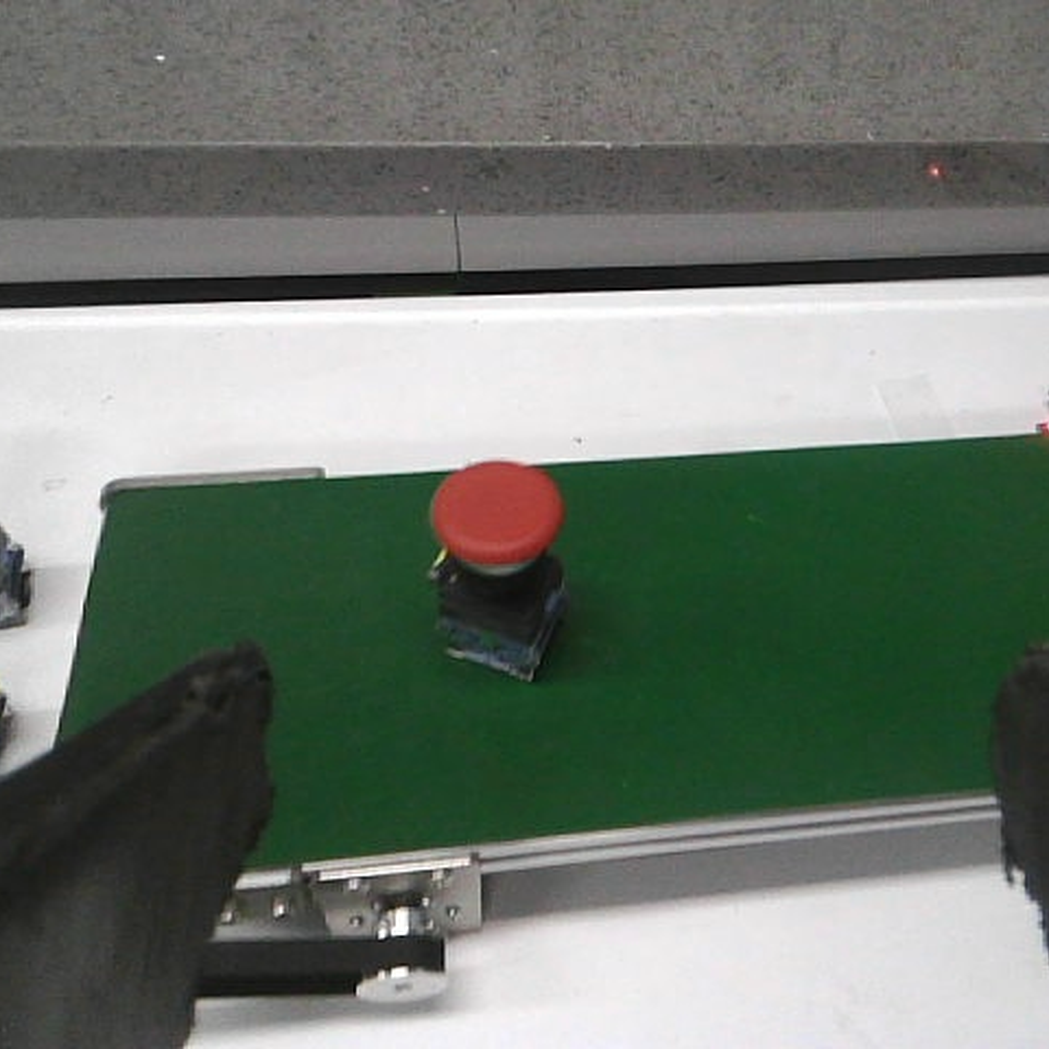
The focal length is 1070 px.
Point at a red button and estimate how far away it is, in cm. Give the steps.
Location: (497, 512)
Edges: (431, 513), (562, 513)
Apparent size = 562 - 431 = 131 px
Real size ≈ 4.0 cm
Distance = focal length * real size / apparent size = 1070 * 4.0 / 131 = 32.7 cm
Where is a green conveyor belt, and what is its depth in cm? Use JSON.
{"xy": [798, 623], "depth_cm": 38.6}
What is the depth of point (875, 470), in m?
0.433
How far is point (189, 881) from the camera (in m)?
0.093
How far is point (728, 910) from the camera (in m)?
0.393
